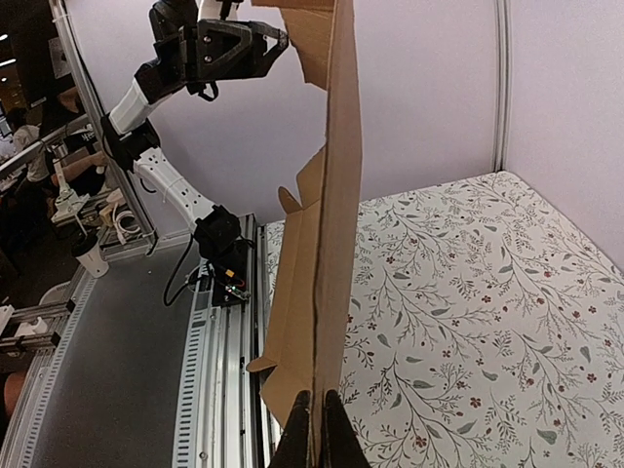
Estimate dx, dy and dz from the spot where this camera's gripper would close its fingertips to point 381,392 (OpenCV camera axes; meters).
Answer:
(0.097, 0.179, 0.342)

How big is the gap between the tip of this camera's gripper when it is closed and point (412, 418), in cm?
38.4

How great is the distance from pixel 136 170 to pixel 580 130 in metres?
0.94

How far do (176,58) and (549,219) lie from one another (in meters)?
0.81

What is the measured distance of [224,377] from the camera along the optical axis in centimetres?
49.5

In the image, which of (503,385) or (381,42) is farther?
(381,42)

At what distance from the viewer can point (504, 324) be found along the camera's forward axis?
18.66 inches

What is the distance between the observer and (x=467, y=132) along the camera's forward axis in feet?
2.69

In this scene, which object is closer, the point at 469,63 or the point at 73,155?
the point at 469,63

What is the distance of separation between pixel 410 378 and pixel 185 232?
26.87 inches

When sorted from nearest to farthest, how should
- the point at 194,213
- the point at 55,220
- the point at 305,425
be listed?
the point at 305,425, the point at 194,213, the point at 55,220

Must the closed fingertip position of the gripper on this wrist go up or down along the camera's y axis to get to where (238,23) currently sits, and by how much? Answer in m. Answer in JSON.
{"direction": "up", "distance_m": 0.256}

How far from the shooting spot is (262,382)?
18.84 inches

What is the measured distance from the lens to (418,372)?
447 mm

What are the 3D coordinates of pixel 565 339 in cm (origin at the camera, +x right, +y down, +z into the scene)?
(41.1, 17.6, 41.4)

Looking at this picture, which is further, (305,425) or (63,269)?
(63,269)

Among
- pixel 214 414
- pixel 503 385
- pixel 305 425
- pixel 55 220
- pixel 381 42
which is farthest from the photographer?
pixel 55 220

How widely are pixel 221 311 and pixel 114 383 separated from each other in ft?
0.86

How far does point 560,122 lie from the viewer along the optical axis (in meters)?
0.58

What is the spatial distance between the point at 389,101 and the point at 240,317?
23.26 inches

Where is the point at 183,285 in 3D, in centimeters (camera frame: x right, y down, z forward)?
(-29.1, 11.9, 70.1)

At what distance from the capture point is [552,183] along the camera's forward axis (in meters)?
0.67

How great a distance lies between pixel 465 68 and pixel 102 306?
1080 millimetres

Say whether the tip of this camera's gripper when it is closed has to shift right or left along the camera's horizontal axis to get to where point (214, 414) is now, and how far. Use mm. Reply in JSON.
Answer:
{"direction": "left", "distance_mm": 153}

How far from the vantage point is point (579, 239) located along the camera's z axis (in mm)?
572

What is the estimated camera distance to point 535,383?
377 millimetres

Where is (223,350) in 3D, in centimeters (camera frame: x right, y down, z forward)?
(-15.6, 20.6, 54.0)
